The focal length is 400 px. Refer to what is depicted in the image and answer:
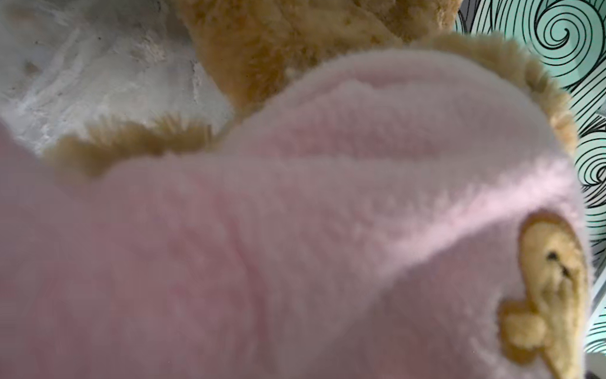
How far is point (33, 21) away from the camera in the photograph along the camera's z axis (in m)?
0.133

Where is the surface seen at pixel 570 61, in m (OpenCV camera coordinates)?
(0.424, -0.189, 0.569)

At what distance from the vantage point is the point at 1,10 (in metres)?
0.124

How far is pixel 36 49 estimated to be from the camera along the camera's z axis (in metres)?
0.138

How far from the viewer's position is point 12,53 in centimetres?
13.3

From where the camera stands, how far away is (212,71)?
0.529 feet

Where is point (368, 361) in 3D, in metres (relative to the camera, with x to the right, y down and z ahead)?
(0.012, 0.028, 0.071)

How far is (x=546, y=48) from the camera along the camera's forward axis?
1.902ft

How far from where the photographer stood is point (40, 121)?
15.2 cm

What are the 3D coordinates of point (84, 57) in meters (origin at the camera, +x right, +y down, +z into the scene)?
(-0.080, -0.046, 0.153)

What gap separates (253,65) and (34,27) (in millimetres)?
69

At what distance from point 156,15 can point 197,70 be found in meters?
0.039

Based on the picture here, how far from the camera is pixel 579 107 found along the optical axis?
575 millimetres

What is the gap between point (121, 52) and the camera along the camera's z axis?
0.538 feet
